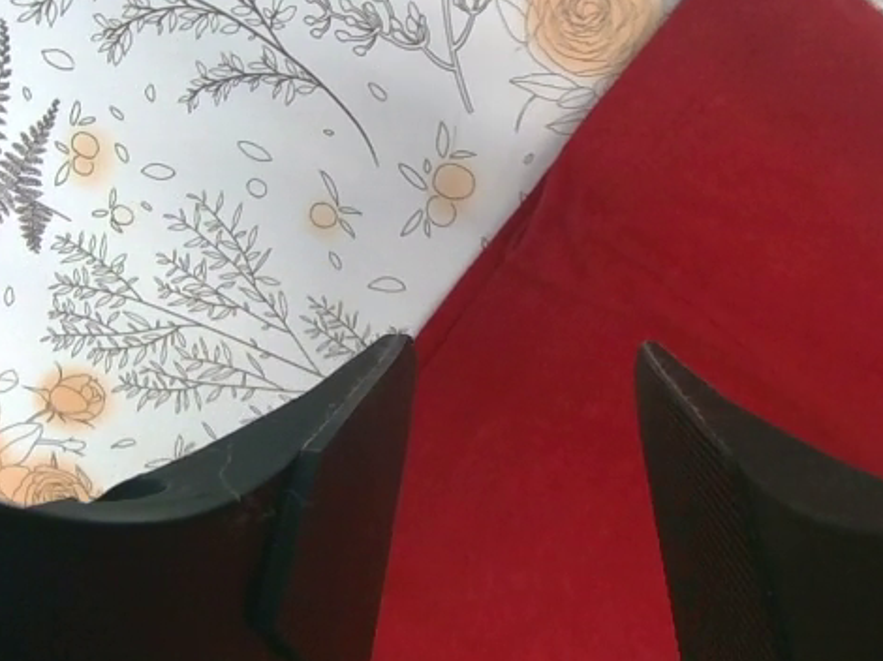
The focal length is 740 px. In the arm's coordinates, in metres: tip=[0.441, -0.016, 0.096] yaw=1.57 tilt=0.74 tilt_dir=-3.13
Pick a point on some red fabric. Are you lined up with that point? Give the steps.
Red fabric: pixel (791, 203)
Going straight down, the gripper lands at: (523, 295)
Offset right in the image ≈ 0.080 m
Offset up in the image ≈ 0.027 m
Image right, in the arm's axes = (cos(yaw), sin(yaw)) = (cos(1.57), sin(1.57)) = (0.001, 1.000)
Image up, in the arm's axes = (-sin(yaw), cos(yaw)) = (-1.000, 0.001)
Move = offset right · image right + offset up · image up = 0.080 · (0.001, 1.000) + 0.027 · (-1.000, 0.001) = (-0.027, 0.080) m
New position = tip + move = (0.441, -0.016) + (-0.027, 0.080) = (0.414, 0.064) m
Distance to move = √((-0.027)² + 0.080²) = 0.084 m
Lined up (within 0.02 m)? 0.084 ≥ 0.02, so no
